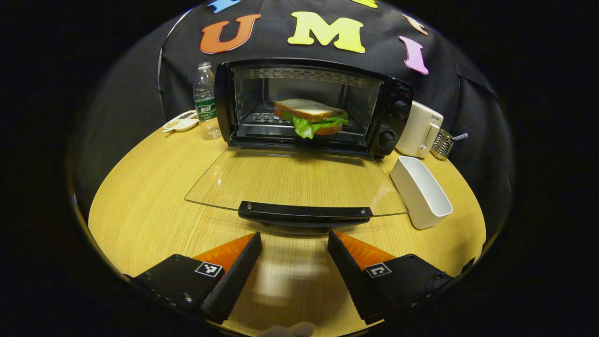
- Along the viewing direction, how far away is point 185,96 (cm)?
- 48.9 centimeters
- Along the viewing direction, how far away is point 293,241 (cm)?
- 15.0 centimeters
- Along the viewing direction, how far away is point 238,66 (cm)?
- 15.5 centimeters
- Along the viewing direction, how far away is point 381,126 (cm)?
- 21.5 centimeters
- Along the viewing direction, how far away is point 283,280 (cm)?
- 11.1 centimeters
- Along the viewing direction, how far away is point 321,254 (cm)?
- 13.8 centimeters
